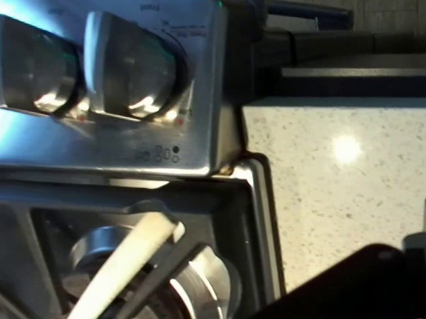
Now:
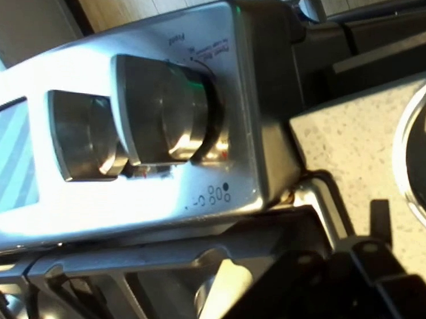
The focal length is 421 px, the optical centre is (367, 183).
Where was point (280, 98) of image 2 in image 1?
[238, 87]
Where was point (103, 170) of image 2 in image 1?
[38, 104]
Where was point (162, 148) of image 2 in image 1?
[122, 103]
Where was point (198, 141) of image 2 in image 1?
[159, 105]
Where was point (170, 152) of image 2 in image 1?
[130, 108]
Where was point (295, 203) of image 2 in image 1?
[233, 176]
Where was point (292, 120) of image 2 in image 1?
[245, 108]
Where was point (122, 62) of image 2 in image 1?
[108, 19]
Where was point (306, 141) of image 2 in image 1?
[253, 127]
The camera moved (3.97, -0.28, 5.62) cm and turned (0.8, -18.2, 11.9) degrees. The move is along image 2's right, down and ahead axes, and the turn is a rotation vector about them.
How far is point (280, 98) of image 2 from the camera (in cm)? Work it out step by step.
In image 1: (238, 87)
Lens distortion: small
With the camera's turn undone = (238, 87) rotated by (-0.8, 18.2, -11.9) degrees = (359, 111)
Shift in x = 359 - 280 = 79 px
Pixels from centre = 359 - 367 = -8 px
Depth = (focal length * move right - pixels from centre * move ahead) / shift = (421 * 3.97 - (-8) * 5.62) / 79 = (1671.37 - (-44.96)) / 79 = 1716.33 / 79 = 21.7 cm
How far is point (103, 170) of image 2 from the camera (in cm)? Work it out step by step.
In image 1: (38, 104)
Lens distortion: small
With the camera's turn undone = (38, 104) rotated by (-0.8, 18.2, -11.9) degrees = (208, 168)
Shift in x = 208 - 103 = 105 px
Pixels from centre = 208 - 367 = -159 px
Depth = (focal length * move right - pixels from centre * move ahead) / shift = (421 * 3.97 - (-159) * 5.62) / 105 = (1671.37 - (-893.58)) / 105 = 2564.95 / 105 = 24.4 cm
